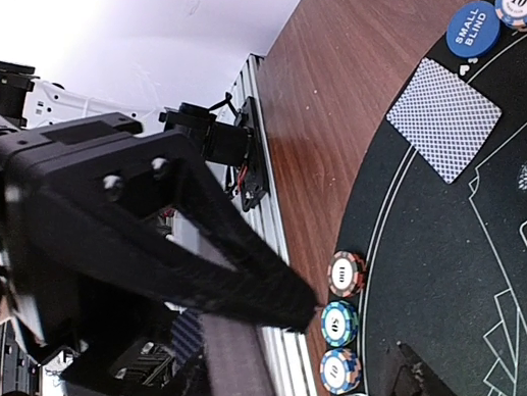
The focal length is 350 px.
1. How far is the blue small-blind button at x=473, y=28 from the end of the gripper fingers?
About 241 millimetres from the blue small-blind button at x=473, y=28.
